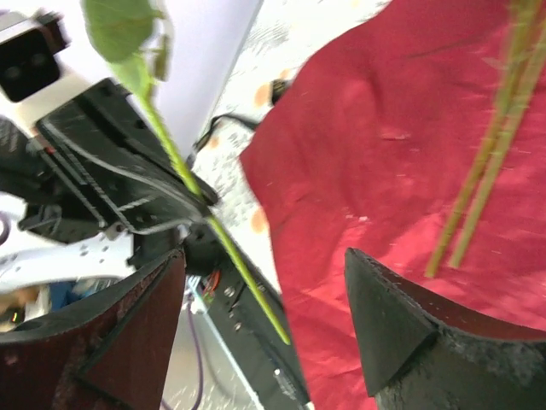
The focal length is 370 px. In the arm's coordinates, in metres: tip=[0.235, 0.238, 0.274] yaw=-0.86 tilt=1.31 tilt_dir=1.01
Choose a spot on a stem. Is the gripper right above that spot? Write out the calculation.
Stem: pixel (455, 260)
Spot straight below the gripper: (493, 289)
Error right in the picture ≈ -0.028 m
Error up in the picture ≈ 0.028 m
Picture right, in the arm's axes = (cos(yaw), sin(yaw)) = (cos(-0.86), sin(-0.86)) = (0.652, -0.758)
Picture up, in the arm's axes = (-sin(yaw), cos(yaw)) = (0.758, 0.652)
Move = error right × picture right + error up × picture up = -0.028 × (0.652, -0.758) + 0.028 × (0.758, 0.652) = (0.003, 0.039) m
Goal = tip + move = (0.235, 0.238) + (0.003, 0.039) = (0.238, 0.277) m
Length of the move = √(0.003² + 0.039²) = 0.039 m
Lined up (within 0.02 m)? 0.039 ≥ 0.02, so no
